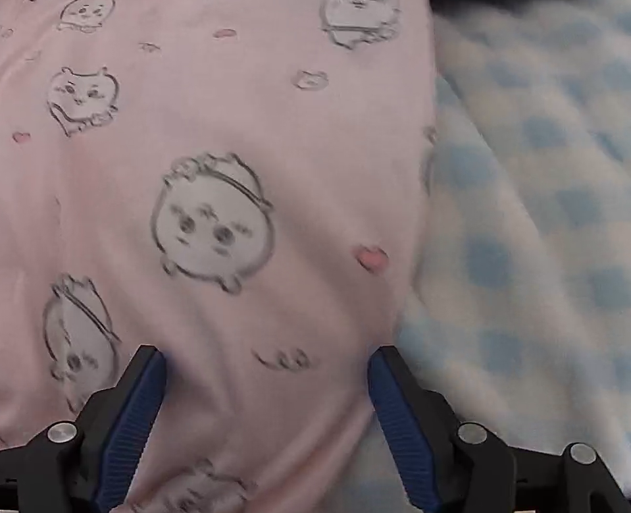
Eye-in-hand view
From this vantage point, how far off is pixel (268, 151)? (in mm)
121 mm or so.
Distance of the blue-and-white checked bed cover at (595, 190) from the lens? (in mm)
About 116 mm.
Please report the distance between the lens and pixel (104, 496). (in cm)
Approximately 6 cm.
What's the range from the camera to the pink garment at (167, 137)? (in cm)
It's about 13 cm away.
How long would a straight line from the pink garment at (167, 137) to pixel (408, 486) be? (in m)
Looks like 0.13 m.
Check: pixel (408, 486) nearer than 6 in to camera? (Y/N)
Y
